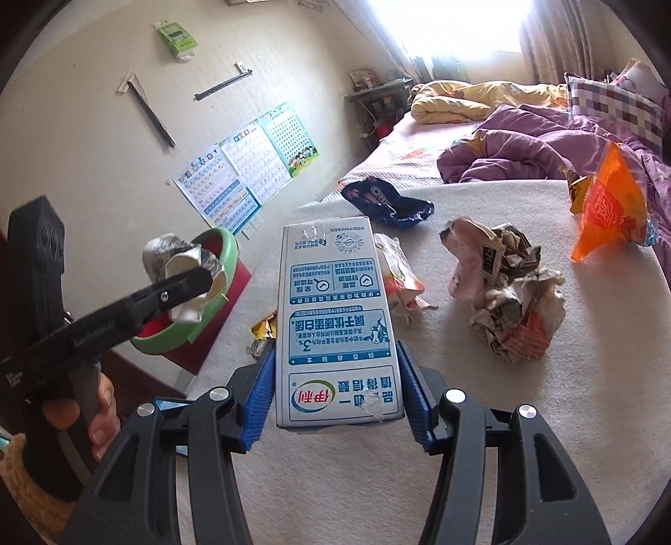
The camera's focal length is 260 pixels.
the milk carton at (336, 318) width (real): 4.8 cm.
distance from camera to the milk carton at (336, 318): 10.9 cm.
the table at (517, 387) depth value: 13.3 cm.
